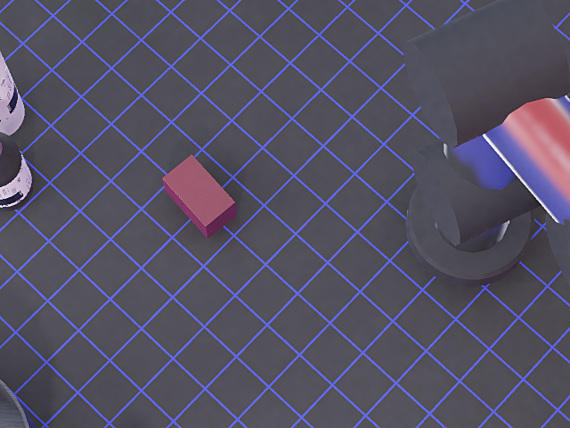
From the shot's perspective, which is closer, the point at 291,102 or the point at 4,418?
the point at 4,418

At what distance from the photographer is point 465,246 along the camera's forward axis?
157.4cm

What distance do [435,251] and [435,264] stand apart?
14mm

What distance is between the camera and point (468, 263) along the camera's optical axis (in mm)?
1586

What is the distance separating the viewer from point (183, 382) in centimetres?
158.6

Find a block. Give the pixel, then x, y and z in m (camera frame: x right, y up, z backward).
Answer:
[199,196], at (-0.087, 0.018, -1.602)

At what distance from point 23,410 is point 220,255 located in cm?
27.6

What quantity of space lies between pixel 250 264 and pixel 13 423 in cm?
28.8

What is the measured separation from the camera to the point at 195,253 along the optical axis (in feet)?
5.34

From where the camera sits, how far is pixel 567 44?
5.568ft

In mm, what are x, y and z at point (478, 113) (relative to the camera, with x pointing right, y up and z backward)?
(159, 82, -1290)

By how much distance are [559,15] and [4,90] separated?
60.0cm

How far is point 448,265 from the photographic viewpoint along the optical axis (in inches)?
62.41

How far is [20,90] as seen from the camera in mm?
1685

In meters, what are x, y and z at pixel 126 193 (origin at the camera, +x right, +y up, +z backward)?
(-0.166, 0.022, -1.649)

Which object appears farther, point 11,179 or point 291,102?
point 291,102

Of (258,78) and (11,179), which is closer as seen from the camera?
(11,179)

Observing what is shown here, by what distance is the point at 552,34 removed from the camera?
50.73 inches
